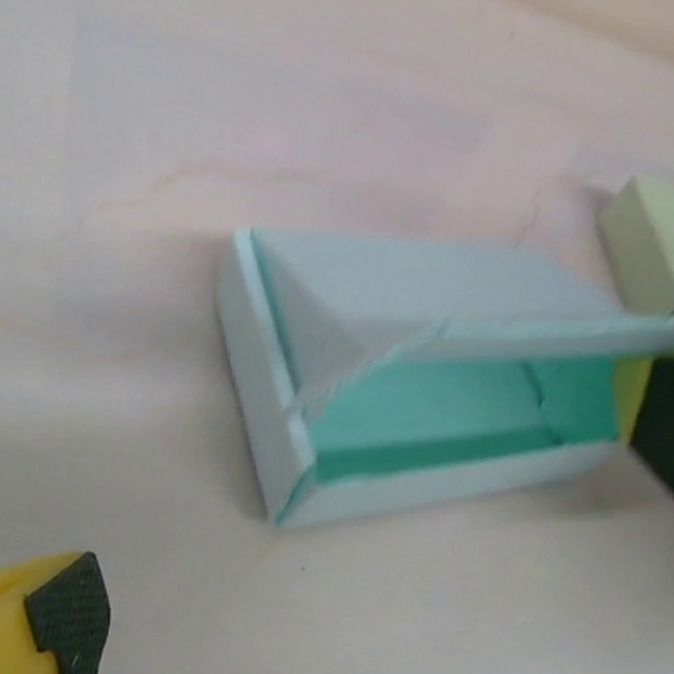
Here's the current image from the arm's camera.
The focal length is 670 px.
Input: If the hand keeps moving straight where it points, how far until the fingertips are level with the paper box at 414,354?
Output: 9.6 cm
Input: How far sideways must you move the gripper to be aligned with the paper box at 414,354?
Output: 0.3 cm to the right
